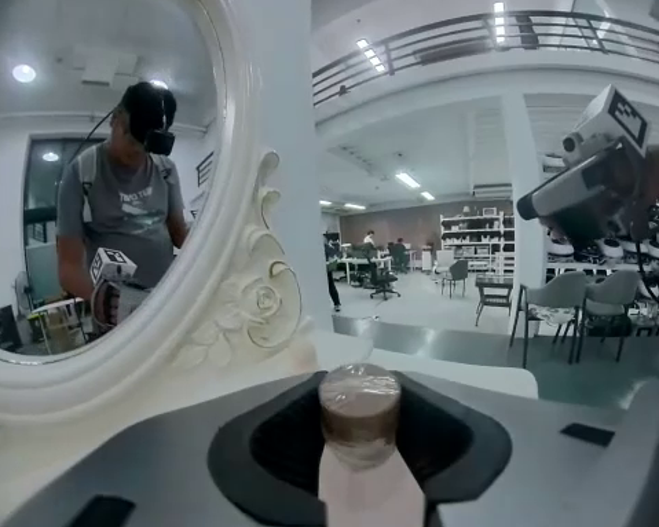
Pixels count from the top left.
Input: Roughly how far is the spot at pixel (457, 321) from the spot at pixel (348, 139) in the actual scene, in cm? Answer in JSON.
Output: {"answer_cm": 280}
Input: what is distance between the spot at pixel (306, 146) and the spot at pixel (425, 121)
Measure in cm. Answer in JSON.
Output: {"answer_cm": 244}
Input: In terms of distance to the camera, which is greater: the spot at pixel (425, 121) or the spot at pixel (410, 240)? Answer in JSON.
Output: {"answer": "spot at pixel (410, 240)"}
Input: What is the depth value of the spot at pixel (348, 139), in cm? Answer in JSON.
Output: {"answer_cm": 242}
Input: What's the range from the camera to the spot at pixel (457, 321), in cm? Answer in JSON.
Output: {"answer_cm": 242}
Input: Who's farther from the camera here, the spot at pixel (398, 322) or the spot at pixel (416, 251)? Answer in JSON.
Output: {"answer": "spot at pixel (416, 251)"}
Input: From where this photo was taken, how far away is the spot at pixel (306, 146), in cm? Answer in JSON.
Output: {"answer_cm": 40}
